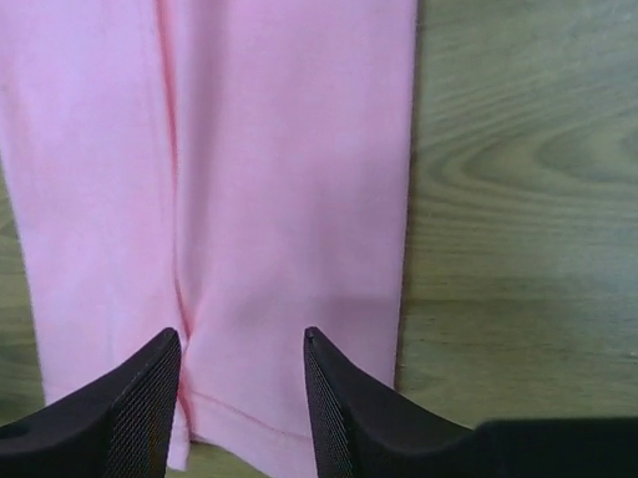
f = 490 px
How much reach is still needed along the approach axis to get level with the pink cloth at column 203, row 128? Give it in metres. Return JSON.
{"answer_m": 0.088}
Work out how far left or right the pink cloth is from the claw. Give it in metres. Return JSON. Use signs: + is right.
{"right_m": -0.015}
